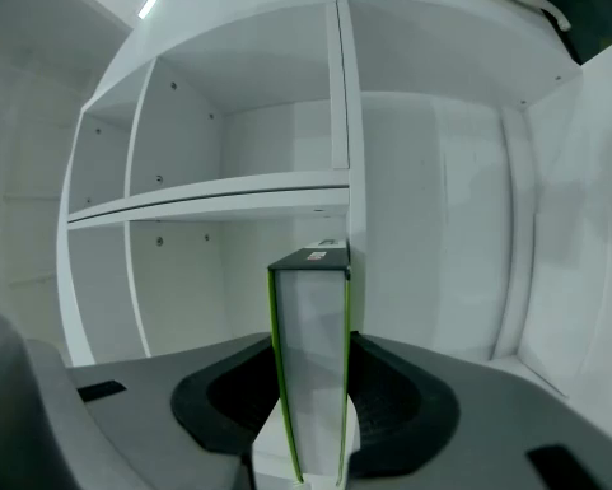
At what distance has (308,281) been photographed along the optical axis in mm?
84

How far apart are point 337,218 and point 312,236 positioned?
2.61 inches

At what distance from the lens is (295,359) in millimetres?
91

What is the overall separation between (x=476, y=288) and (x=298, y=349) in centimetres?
50.4

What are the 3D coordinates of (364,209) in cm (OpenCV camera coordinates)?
(5.3, -3.2, 16.8)

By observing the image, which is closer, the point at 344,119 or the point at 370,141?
the point at 344,119

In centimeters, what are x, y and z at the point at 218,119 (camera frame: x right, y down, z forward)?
(-22.0, -30.4, 39.6)

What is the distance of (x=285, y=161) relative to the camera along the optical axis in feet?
1.33

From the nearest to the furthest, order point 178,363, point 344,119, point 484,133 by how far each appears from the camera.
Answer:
point 178,363
point 344,119
point 484,133

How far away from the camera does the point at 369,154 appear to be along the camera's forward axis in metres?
0.38

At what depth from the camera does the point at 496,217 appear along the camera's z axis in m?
0.34

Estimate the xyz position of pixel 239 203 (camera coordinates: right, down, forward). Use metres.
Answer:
(-0.067, -0.042, 0.188)

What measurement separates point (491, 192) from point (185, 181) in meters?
0.68

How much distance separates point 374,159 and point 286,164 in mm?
195

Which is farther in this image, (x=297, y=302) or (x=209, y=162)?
(x=209, y=162)

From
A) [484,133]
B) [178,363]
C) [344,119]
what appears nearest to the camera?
[178,363]

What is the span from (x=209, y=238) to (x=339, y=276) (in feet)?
1.31

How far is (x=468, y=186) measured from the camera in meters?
0.35

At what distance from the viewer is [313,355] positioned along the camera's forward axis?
3.50 inches

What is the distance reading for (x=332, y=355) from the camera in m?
0.09

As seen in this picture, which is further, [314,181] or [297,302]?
[314,181]

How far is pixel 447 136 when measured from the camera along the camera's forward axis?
1.124 ft

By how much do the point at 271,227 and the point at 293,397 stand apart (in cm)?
35.7
